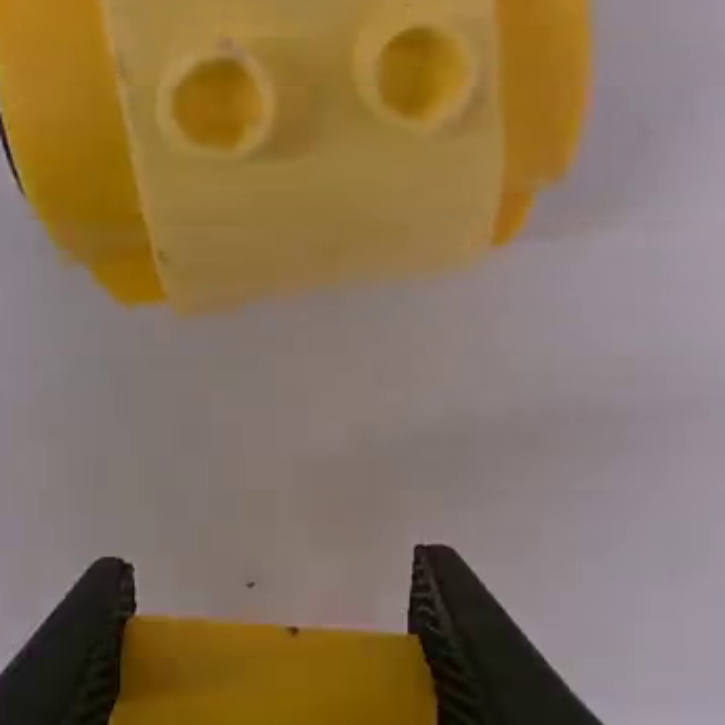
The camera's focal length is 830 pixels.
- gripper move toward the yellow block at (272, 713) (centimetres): 0.1 left, 0.1 down, 1.4 back
